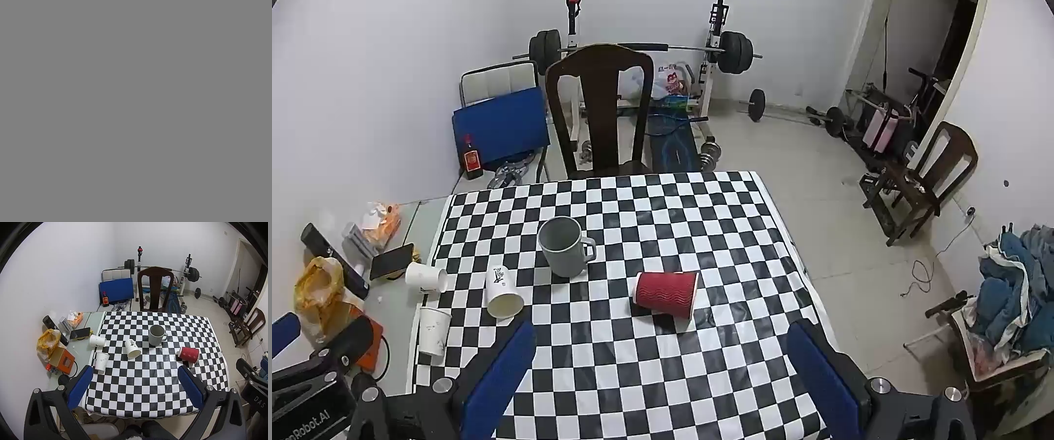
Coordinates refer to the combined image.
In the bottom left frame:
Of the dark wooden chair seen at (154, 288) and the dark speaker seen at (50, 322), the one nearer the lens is the dark speaker.
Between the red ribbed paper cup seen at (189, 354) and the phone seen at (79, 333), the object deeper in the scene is the phone.
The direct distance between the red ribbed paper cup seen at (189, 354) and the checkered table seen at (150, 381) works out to 25.2 cm.
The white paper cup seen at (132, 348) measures 6.3 cm across.
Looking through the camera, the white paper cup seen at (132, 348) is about 52.7 cm away.
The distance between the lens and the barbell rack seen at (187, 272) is 161.9 cm.
